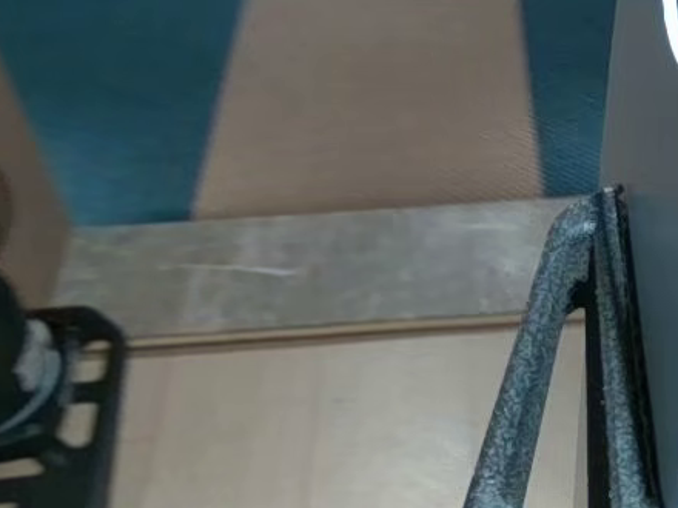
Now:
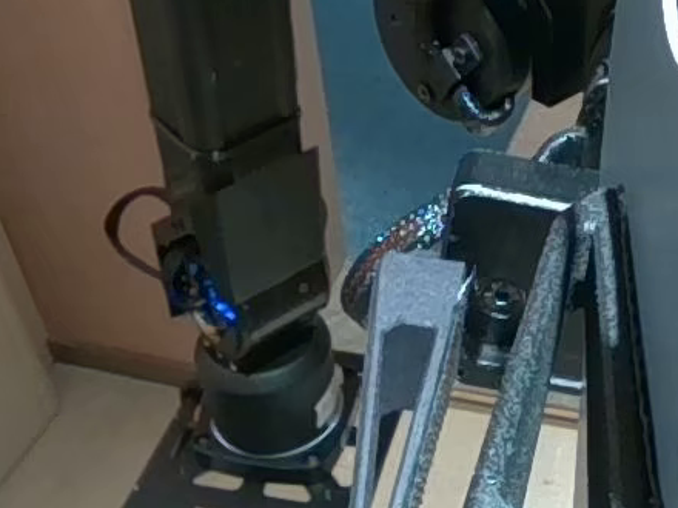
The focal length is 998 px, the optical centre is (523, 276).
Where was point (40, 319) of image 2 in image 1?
out of view
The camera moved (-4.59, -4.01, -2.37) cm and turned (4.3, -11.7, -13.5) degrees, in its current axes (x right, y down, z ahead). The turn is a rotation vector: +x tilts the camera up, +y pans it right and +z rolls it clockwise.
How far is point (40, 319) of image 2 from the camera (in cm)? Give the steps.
Same point in image 1: out of view, so can't triangulate
Depth by eye ≈ 127.0 cm
